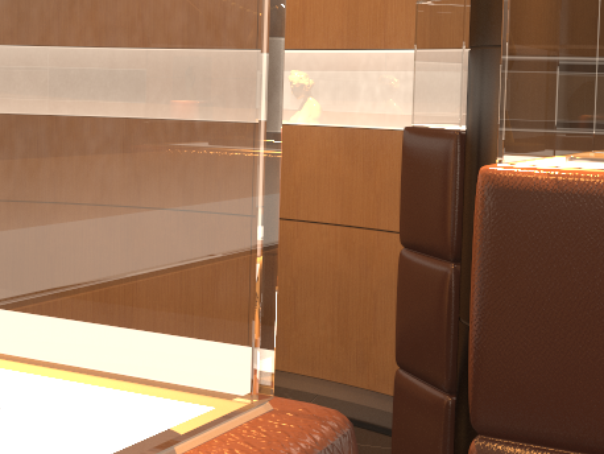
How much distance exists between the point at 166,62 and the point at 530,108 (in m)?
1.80

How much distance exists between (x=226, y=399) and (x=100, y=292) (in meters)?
0.09

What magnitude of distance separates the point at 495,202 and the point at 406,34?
3.85 m

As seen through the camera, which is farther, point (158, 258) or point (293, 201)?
point (293, 201)

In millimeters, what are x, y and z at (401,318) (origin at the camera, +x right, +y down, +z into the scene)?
(392, 360, 4736)

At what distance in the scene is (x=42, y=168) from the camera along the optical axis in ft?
1.00

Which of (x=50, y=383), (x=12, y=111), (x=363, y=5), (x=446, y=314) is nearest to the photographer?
(x=12, y=111)

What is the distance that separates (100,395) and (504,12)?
1857 mm

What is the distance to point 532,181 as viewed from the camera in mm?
2072

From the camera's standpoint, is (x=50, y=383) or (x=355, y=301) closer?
(x=50, y=383)

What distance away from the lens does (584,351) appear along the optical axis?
2.05m

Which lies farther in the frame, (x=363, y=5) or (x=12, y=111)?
(x=363, y=5)

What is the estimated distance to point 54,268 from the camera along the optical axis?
0.31 meters

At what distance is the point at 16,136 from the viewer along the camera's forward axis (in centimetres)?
30

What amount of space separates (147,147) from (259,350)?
0.11 m

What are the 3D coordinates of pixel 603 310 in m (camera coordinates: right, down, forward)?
(0.50, 0.14, 2.03)

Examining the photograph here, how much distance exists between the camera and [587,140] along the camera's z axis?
6.75 feet

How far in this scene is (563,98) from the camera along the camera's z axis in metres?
2.07

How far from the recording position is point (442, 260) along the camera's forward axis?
446 cm

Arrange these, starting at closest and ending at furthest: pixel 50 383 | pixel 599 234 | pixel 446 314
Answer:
pixel 50 383 → pixel 599 234 → pixel 446 314

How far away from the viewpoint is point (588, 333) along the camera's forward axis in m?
2.05

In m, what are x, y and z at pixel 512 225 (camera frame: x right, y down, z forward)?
(0.37, -0.01, 2.09)

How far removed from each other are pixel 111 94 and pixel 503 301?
1.83 metres
